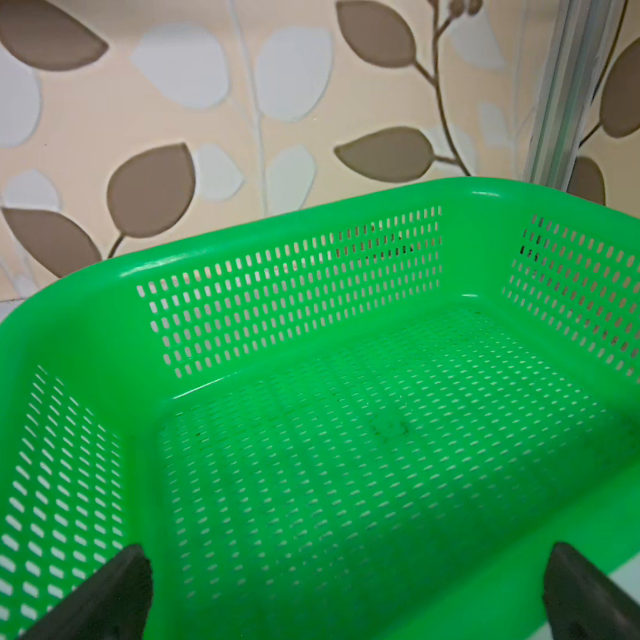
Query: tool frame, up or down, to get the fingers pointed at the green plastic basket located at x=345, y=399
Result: Down
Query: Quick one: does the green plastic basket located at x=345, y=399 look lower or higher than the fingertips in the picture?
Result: Higher
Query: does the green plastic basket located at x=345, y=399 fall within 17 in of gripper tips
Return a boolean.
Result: True
